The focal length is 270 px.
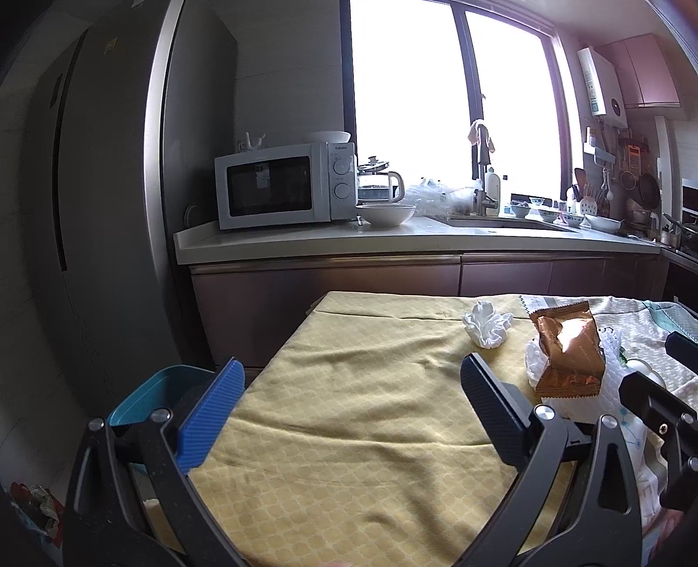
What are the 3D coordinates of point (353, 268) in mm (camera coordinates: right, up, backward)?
(4, 31, -631)

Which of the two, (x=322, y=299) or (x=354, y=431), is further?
(x=322, y=299)

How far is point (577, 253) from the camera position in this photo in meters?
0.656

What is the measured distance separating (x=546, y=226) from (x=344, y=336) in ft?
3.675

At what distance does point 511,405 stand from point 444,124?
1.417 meters

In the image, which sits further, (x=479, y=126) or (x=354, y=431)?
(x=479, y=126)

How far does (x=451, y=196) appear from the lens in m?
1.068

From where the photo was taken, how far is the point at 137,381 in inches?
24.80

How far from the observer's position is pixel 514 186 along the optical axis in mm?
1254

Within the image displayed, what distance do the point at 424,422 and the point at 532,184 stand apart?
1.610 m

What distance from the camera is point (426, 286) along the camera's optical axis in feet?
2.143

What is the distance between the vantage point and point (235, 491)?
0.457ft

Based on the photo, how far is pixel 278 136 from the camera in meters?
1.004

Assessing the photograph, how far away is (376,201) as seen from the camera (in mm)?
1056

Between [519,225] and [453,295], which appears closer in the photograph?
[453,295]

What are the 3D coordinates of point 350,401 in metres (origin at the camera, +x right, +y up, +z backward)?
(-0.002, -0.114, -0.240)

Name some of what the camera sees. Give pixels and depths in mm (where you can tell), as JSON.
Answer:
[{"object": "counter", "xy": [392, 240], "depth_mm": 619}, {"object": "teal bin", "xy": [152, 393], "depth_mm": 311}, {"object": "crumpled white tissue", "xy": [486, 325], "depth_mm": 325}, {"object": "wrapper", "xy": [567, 353], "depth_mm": 156}, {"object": "tall fridge", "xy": [109, 196]}, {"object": "microwave", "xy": [283, 192], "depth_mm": 755}]

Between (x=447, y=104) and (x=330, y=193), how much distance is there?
91.5 cm
